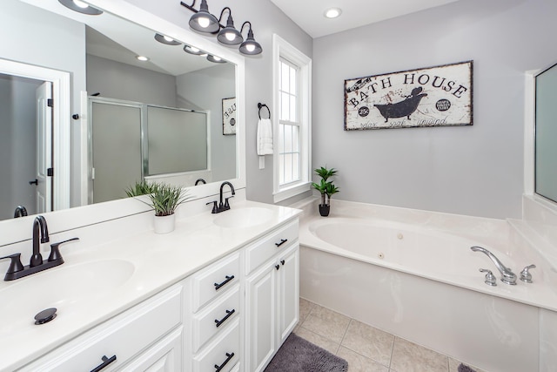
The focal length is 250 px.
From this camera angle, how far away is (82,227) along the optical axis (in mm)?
1075

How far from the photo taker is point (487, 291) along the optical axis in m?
1.45

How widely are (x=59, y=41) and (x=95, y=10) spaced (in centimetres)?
24

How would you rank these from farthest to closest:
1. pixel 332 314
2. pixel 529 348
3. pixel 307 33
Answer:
pixel 307 33 → pixel 332 314 → pixel 529 348

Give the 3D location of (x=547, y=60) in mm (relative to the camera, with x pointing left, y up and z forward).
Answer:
(-2093, 974, 1920)

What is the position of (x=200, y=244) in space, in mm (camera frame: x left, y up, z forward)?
(360, -269, 1142)

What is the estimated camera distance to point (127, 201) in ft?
4.11

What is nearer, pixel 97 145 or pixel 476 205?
pixel 97 145

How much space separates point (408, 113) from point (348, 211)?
1.20m

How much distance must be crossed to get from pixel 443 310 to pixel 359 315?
0.59 metres

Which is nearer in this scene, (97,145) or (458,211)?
(97,145)

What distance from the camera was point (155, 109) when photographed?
1.40m

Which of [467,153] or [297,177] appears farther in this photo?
[297,177]

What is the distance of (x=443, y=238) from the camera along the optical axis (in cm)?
225

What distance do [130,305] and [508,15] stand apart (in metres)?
3.18

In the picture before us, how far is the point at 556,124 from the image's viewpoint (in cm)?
168

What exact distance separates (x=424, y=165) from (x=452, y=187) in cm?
31

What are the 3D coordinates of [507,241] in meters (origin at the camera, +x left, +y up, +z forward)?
(-1.97, -0.48, 2.12)

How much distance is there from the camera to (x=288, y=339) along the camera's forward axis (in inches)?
69.4

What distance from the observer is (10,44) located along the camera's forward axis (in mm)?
875

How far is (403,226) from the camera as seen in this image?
250cm

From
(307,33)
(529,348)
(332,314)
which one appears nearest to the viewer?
(529,348)

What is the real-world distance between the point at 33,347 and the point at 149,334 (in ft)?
0.97
